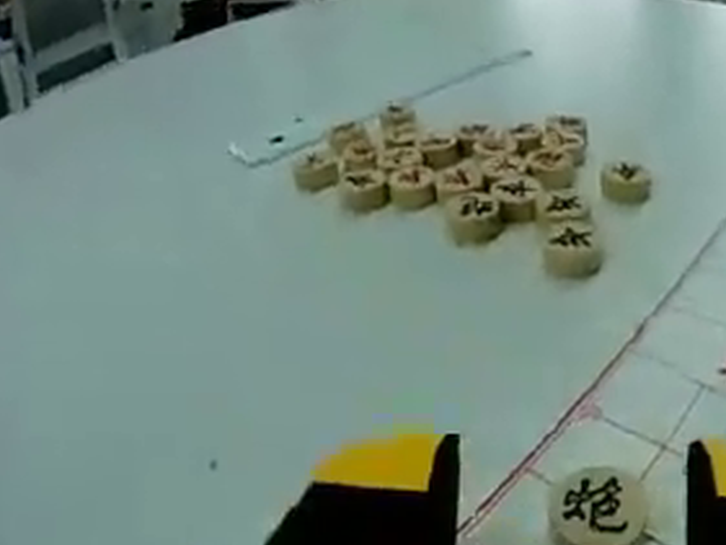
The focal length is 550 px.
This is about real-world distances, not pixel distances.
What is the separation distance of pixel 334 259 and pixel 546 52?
349 millimetres

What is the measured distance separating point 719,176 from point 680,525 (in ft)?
0.70

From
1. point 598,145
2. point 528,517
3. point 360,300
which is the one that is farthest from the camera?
point 598,145

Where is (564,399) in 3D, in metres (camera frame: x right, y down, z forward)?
(0.064, 0.043, 0.170)

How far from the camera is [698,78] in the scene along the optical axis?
0.38 m

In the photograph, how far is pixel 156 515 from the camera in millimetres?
165

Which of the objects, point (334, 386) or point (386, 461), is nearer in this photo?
point (386, 461)

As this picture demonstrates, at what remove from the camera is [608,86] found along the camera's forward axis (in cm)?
38.4

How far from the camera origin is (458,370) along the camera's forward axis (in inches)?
7.54

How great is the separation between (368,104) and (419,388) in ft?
0.95

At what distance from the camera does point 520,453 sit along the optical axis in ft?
0.52

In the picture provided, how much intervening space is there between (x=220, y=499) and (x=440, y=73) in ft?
1.33

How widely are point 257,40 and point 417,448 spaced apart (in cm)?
71.6

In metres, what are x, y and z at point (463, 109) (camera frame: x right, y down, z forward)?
(0.071, -0.118, 0.384)

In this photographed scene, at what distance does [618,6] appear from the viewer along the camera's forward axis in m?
0.64

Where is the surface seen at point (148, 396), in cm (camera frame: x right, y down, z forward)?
(-9.1, 5.1, 21.0)

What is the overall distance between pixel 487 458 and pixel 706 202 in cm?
18.3

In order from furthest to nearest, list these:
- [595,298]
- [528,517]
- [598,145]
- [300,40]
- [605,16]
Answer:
[300,40] → [605,16] → [598,145] → [595,298] → [528,517]

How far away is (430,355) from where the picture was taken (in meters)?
0.20

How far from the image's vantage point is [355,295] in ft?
0.78

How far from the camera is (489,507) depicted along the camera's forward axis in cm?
14.7

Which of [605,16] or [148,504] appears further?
[605,16]
